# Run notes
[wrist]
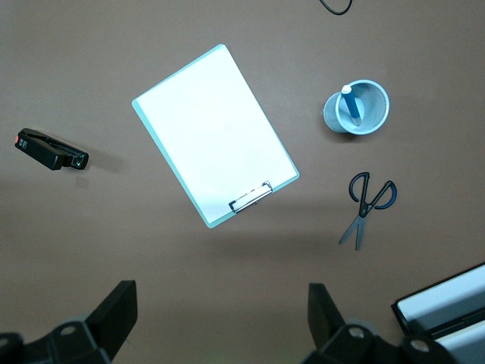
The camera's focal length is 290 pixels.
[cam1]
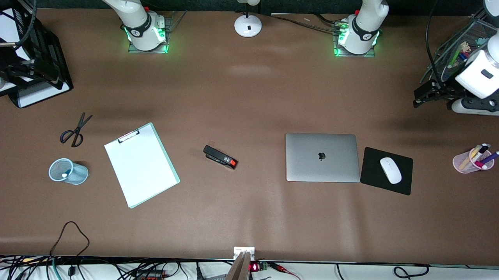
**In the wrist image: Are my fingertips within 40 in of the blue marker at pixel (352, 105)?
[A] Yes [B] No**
[A] Yes

